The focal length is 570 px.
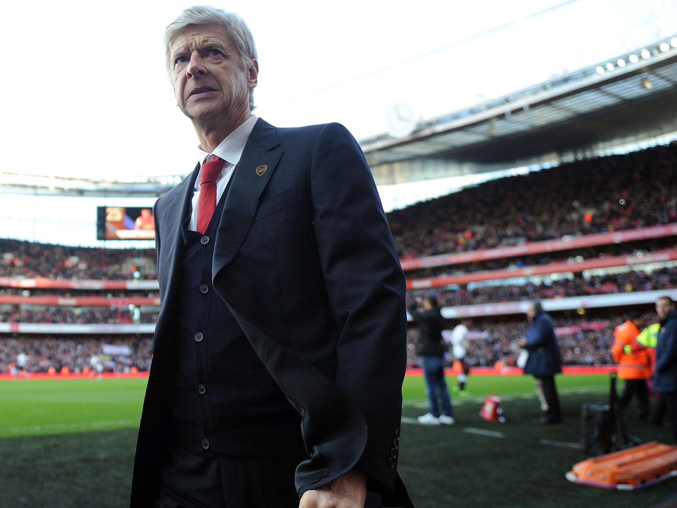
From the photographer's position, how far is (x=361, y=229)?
138 cm

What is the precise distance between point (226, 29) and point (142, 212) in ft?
109

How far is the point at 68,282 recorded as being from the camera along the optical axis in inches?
1902

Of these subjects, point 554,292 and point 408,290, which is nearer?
point 554,292

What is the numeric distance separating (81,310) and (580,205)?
39842 mm

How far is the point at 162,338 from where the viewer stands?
1588mm

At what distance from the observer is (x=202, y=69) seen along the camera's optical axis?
1.71 m

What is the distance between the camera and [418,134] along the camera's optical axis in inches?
1249

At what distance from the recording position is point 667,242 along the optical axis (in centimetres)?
3266

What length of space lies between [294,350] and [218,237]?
35cm

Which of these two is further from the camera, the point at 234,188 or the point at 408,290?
the point at 408,290

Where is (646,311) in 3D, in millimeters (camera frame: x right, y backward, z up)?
(17503, -32129, -3259)

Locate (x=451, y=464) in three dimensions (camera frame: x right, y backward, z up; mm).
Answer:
(1247, -6246, -2324)

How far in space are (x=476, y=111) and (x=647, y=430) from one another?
77.7 ft

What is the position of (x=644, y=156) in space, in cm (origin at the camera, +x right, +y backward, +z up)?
(1834, -3416, 587)

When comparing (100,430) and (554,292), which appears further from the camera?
(554,292)

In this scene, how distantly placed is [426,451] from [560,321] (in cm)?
3042

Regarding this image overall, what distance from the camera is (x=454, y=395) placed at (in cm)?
1438

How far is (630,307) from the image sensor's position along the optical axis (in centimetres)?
3360

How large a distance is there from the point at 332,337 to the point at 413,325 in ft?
127

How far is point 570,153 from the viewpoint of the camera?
37928 millimetres

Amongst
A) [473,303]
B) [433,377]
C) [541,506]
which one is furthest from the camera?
[473,303]

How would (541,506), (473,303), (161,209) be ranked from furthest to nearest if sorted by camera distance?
(473,303)
(541,506)
(161,209)
